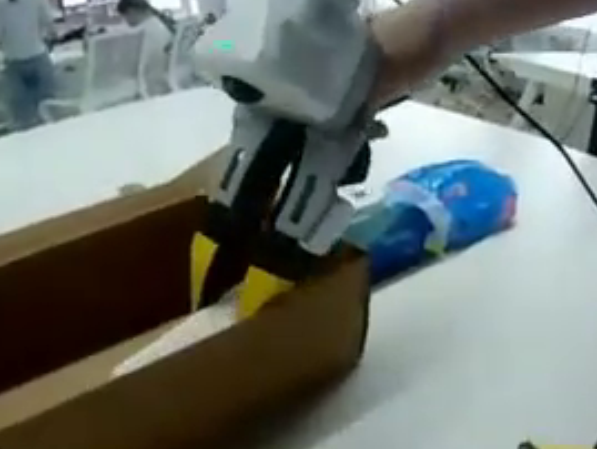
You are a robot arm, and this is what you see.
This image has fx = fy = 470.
> what is distance between the spot at pixel (220, 347) and the blue soft pack at (431, 207)
(Unit: centimetres)
Roughly 28.0 centimetres
> How much distance separates the camera from the blue soft pack at (431, 207) in centimetres?
Roughly 43.9 centimetres
> Give me the direct distance from the spot at pixel (564, 36) to the spot at pixel (176, 101). (Unit: centimetres)
Roughly 442.3 centimetres
> Estimate depth: the spot at pixel (220, 347). (Unit: centimetres)
Roughly 22.7 centimetres
> how far between the spot at pixel (365, 90) and the spot at pixel (158, 101)
(Unit: centimetres)
Roughly 99.9 centimetres
> What is the direct line distance between the spot at pixel (524, 12) and the spot at pixel (422, 3) in centimetres?
Roughly 6.3 centimetres
> Please tell me whether the spot at pixel (158, 101) or the spot at pixel (564, 36) is farther from the camera.
The spot at pixel (564, 36)
> Tell me the distance between the camera and the spot at pixel (365, 90). (Unit: centimetres)
Roughly 23.6 centimetres
